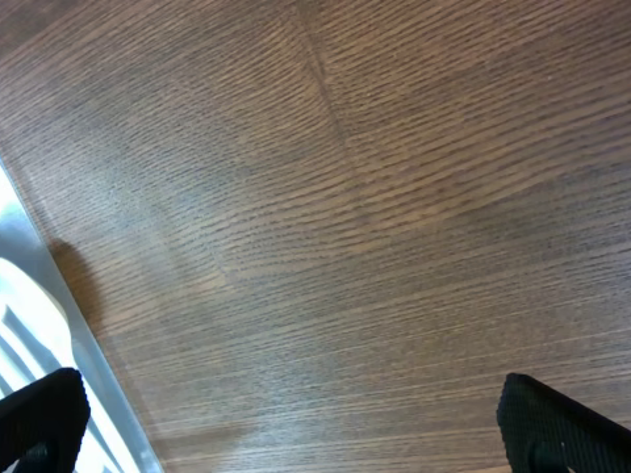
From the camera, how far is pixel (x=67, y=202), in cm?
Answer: 21 cm
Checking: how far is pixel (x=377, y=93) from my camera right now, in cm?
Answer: 17 cm
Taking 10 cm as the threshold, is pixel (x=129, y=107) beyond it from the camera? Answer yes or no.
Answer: Yes
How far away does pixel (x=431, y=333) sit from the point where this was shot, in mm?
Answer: 189 mm
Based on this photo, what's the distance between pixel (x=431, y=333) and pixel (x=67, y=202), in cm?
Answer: 19 cm
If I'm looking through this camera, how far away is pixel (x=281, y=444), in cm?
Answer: 22 cm
